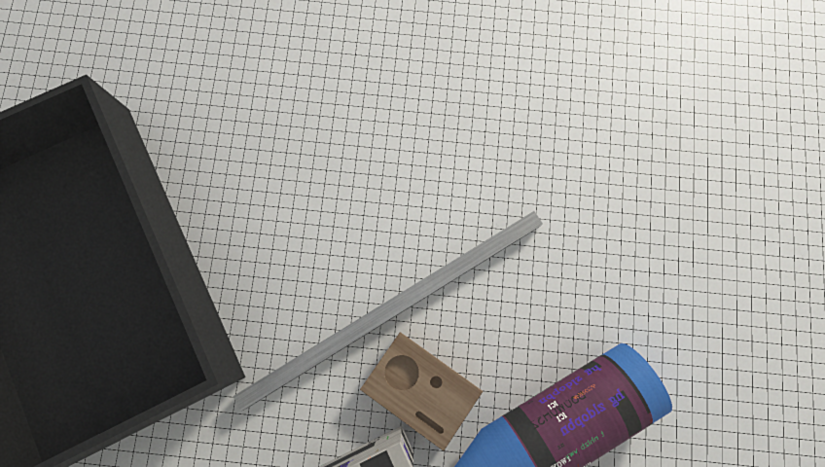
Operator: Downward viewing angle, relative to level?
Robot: about 79°
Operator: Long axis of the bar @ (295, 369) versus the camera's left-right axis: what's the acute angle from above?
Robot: about 32°
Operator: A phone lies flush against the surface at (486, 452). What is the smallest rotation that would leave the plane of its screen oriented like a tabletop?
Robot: about 47°
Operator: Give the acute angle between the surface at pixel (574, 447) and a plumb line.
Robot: about 76°
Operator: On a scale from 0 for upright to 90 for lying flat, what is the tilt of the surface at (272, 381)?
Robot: about 90°
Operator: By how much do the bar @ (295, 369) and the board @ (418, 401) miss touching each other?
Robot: about 0.011 meters
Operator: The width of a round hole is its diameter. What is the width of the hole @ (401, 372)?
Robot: about 0.023 meters
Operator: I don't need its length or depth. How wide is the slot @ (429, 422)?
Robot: about 0.004 meters
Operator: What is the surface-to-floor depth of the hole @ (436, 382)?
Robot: about 0.004 meters
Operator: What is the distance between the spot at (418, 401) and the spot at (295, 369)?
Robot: about 0.087 meters
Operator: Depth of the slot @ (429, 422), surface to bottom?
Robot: about 0.004 meters
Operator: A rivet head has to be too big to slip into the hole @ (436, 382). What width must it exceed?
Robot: about 0.008 meters
